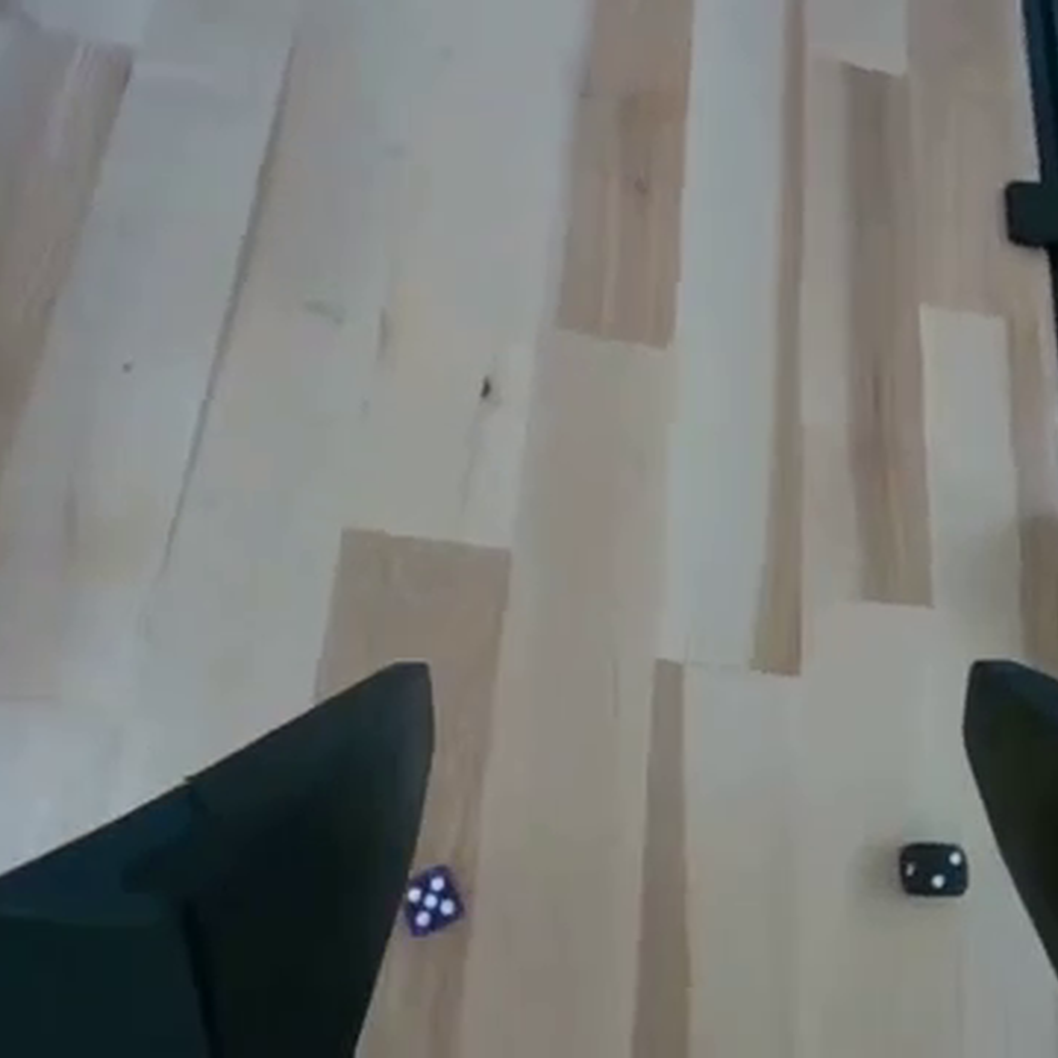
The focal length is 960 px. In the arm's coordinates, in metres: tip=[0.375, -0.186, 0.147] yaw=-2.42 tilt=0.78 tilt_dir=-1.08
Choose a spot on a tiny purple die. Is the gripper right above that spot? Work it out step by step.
Tiny purple die: at (433, 897)
Where the gripper would land: (539, 837)
Offset right in the picture ≈ -0.027 m
Offset up in the picture ≈ -0.015 m
Picture right, in the arm's axes = (cos(yaw), sin(yaw)) = (cos(-2.42), sin(-2.42)) = (-0.751, -0.661)
Picture up, in the arm's axes = (-sin(yaw), cos(yaw)) = (0.661, -0.751)
Move = offset right × picture right + offset up × picture up = -0.027 × (-0.751, -0.661) + (-0.015) × (0.661, -0.751) = (0.010, 0.029) m
Target = tip + move = (0.375, -0.186) + (0.010, 0.029) = (0.385, -0.157) m
Length of the move = √(0.010² + 0.029²) = 0.031 m
Lined up (within 0.02 m)? 0.031 ≥ 0.02, so no
